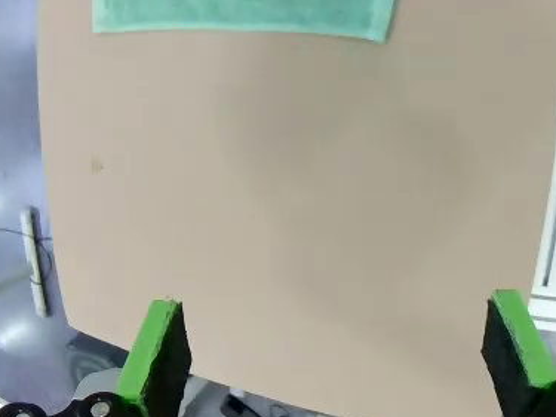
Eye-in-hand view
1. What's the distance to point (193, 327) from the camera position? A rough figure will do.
64cm.
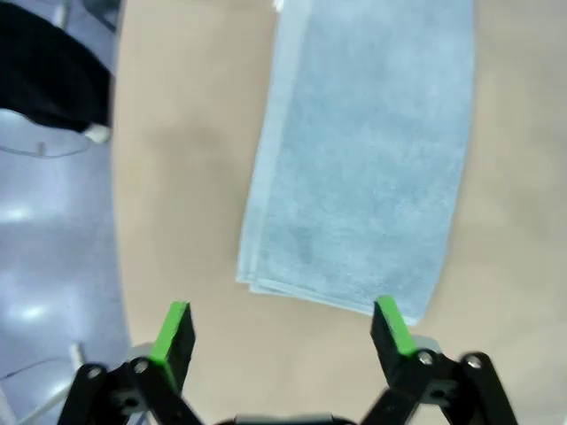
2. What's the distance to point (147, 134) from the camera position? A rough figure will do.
30cm.
